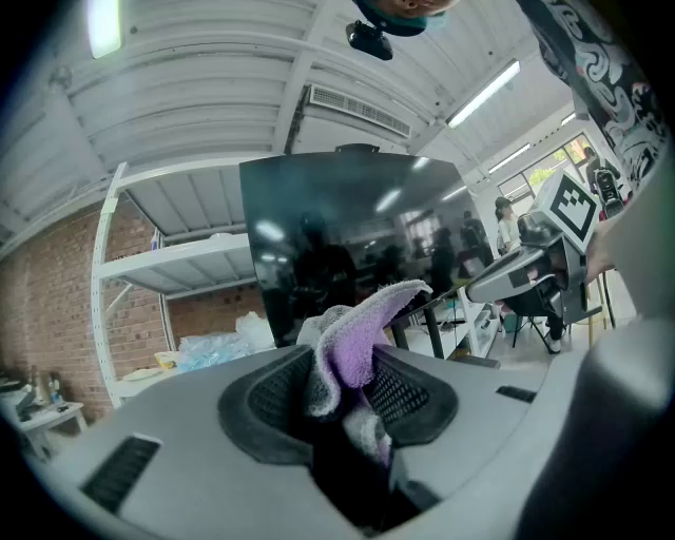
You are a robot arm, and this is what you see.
pixel (412, 274) or the cloth at pixel (364, 328) farther away ... Pixel (412, 274)
which nearer pixel (457, 384) or pixel (268, 283) ... Pixel (457, 384)
pixel (383, 399) observed depth ... 8.4 cm
